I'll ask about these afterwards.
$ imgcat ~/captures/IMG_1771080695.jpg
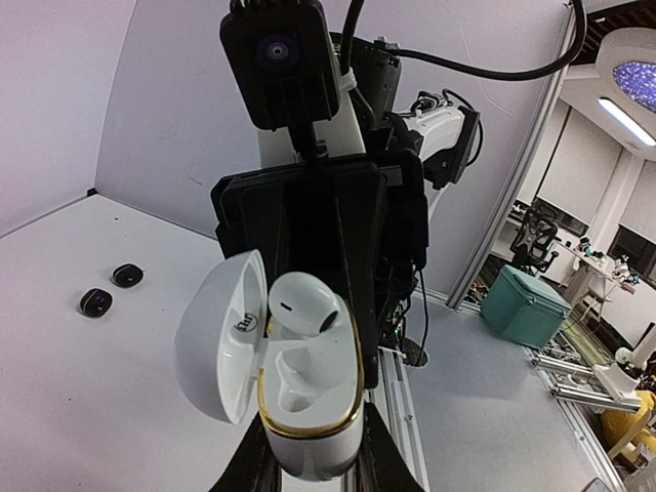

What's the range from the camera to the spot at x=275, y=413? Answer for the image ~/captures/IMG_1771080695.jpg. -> Approximately 2.4 inches
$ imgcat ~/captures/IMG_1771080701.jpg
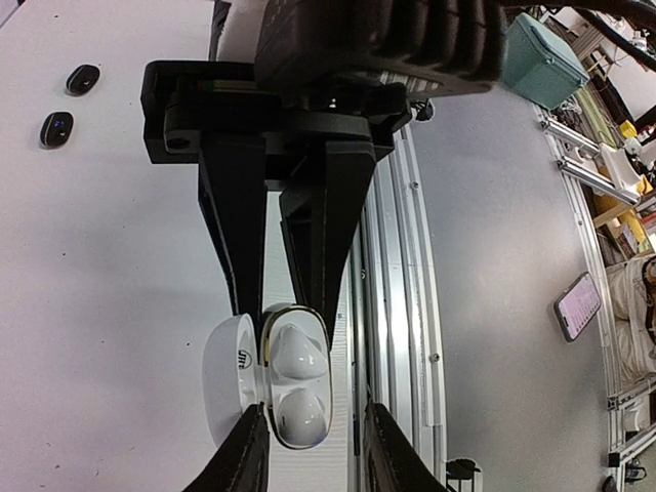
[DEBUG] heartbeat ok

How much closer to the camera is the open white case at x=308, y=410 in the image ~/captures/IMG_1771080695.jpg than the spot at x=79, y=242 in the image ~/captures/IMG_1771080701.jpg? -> 11.0 inches
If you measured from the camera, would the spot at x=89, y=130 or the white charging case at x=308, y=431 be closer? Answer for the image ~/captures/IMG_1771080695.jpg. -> The white charging case at x=308, y=431
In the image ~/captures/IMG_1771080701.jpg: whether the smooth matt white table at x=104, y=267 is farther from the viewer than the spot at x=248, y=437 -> Yes
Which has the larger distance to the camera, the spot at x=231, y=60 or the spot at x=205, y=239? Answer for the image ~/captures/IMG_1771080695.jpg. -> The spot at x=205, y=239
